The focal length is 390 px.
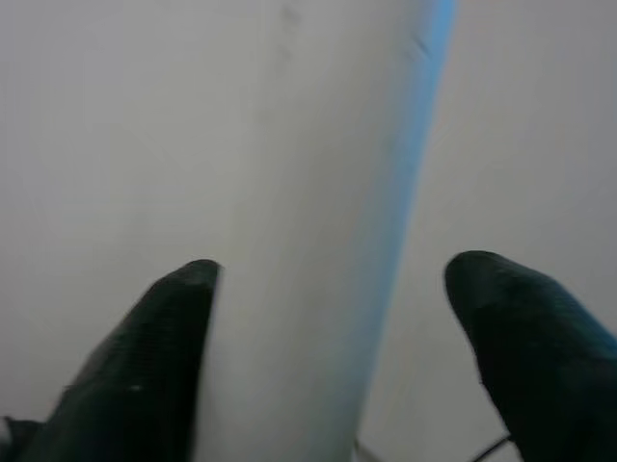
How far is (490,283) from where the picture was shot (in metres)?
0.078

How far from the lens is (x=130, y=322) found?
2.80 inches

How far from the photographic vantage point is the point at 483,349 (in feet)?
0.266

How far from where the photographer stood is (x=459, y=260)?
3.91 inches

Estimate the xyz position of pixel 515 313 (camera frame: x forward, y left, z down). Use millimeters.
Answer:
(68, -35, 14)

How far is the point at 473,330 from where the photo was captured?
8.4cm

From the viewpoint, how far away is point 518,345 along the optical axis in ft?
0.225

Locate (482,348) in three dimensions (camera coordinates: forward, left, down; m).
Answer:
(0.081, -0.035, 0.025)

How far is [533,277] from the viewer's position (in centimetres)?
7.9

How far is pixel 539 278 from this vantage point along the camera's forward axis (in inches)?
3.12

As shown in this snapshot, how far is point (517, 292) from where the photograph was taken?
2.85 inches
